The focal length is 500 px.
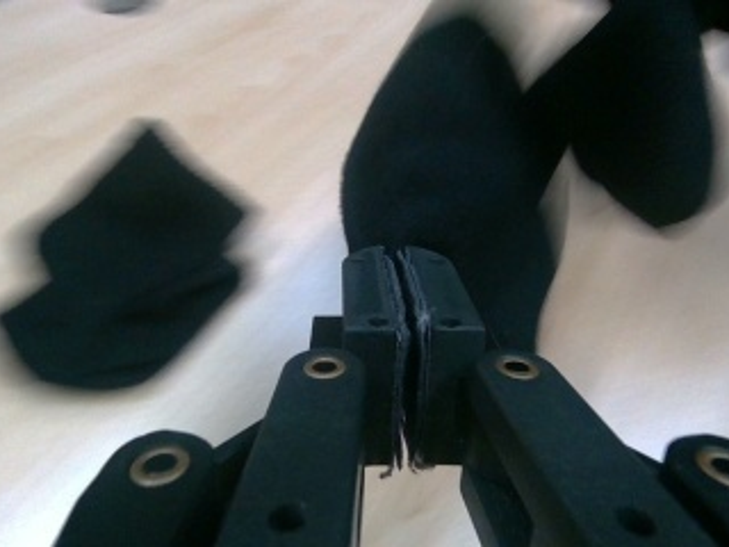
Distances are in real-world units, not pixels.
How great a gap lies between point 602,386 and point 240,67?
298 mm

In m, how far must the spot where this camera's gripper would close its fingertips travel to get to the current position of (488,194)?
0.055

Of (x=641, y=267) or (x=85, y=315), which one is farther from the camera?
(x=641, y=267)

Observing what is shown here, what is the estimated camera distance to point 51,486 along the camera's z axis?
169 millimetres

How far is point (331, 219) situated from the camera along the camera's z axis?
258mm

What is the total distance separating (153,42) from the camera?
0.356m

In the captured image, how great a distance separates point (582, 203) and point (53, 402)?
272 millimetres

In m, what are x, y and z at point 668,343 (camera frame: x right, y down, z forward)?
(0.136, 0.031, 0.224)

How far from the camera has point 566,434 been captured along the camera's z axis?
0.062m

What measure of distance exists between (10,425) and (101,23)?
12.55 inches

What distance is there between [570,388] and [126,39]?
400 millimetres

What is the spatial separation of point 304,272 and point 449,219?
108 millimetres

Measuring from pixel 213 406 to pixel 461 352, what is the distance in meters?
0.141

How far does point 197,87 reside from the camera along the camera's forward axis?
323 millimetres

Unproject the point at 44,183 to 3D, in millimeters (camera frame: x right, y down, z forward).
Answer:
(-174, -49, 261)

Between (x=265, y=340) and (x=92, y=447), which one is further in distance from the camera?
(x=265, y=340)

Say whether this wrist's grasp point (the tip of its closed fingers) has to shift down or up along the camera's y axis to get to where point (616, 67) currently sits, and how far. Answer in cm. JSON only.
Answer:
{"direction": "up", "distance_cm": 6.4}

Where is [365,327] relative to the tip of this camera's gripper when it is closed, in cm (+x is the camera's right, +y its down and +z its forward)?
(-0.5, 0.1, -3.3)

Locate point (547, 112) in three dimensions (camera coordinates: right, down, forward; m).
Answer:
(0.061, -0.054, 0.168)

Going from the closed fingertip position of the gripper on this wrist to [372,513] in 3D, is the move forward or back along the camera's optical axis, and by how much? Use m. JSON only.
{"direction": "forward", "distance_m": 0.058}

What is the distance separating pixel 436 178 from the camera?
0.475 ft

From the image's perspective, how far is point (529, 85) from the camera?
165 mm

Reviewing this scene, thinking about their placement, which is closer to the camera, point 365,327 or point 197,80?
point 365,327

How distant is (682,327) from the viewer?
23.1 cm

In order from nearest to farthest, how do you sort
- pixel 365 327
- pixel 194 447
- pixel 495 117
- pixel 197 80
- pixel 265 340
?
pixel 194 447
pixel 365 327
pixel 495 117
pixel 265 340
pixel 197 80

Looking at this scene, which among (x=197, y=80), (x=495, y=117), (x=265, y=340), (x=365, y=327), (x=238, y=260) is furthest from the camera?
(x=197, y=80)

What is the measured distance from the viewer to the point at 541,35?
1.308 ft
